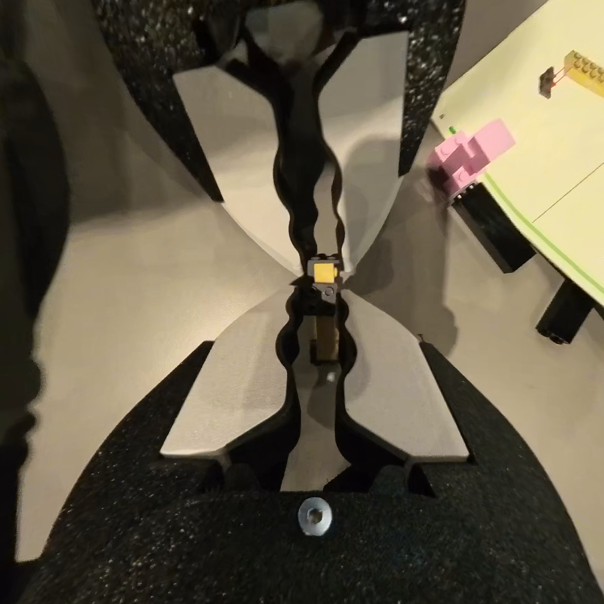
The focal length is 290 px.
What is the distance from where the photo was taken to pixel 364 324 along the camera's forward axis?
101 mm

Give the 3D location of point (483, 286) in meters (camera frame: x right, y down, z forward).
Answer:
(0.102, -0.008, 0.157)

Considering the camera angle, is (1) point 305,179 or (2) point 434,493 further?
(1) point 305,179

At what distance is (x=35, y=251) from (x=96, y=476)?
0.16m

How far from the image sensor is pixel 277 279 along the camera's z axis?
16.3 centimetres

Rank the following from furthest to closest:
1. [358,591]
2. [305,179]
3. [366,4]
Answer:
[305,179], [366,4], [358,591]

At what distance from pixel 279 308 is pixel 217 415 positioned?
48mm

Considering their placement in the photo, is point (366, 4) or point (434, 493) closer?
point (434, 493)

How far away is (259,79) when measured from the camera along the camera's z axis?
0.10 m

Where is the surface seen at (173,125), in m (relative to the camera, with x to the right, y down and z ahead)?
(-0.040, -0.056, 0.099)

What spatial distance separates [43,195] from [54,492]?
0.16 metres

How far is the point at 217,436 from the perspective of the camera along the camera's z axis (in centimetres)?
6.6

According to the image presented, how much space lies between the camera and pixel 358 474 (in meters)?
0.16

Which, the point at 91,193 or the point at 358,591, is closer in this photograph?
the point at 358,591

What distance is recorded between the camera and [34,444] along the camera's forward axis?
168mm

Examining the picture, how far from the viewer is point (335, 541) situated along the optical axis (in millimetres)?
45

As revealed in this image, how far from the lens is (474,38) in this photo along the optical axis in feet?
0.51

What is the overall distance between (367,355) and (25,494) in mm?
212

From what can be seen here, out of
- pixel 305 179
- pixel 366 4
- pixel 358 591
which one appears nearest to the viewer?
pixel 358 591

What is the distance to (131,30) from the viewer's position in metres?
0.08

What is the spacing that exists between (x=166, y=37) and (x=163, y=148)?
0.09 metres

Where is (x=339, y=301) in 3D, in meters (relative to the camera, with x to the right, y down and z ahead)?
(0.016, 0.000, 0.118)

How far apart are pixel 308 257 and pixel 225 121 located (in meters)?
0.08
